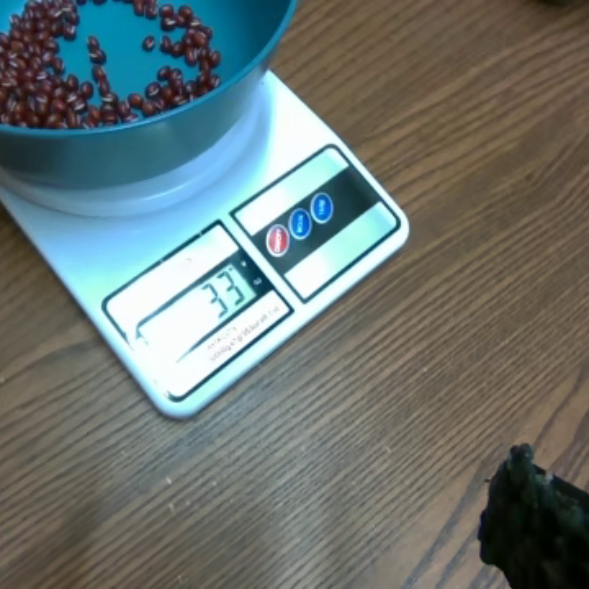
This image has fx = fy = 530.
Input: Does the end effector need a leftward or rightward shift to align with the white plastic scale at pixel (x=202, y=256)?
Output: Left.
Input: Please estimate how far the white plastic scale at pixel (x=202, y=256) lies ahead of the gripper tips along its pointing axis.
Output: 6.1 inches.
